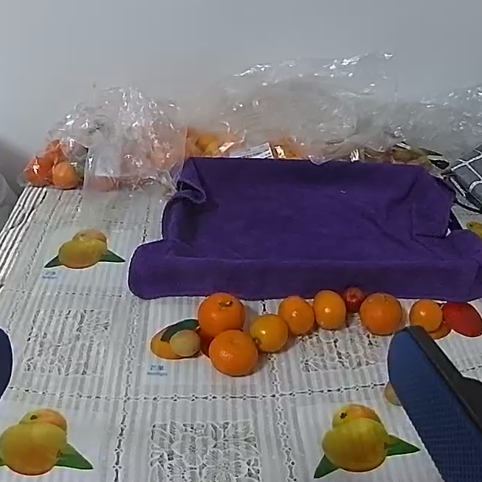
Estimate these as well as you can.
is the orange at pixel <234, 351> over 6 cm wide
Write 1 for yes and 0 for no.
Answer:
0
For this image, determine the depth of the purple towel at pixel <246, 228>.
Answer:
It's about 52.0 cm away.
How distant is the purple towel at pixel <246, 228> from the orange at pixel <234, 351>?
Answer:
~19.3 cm
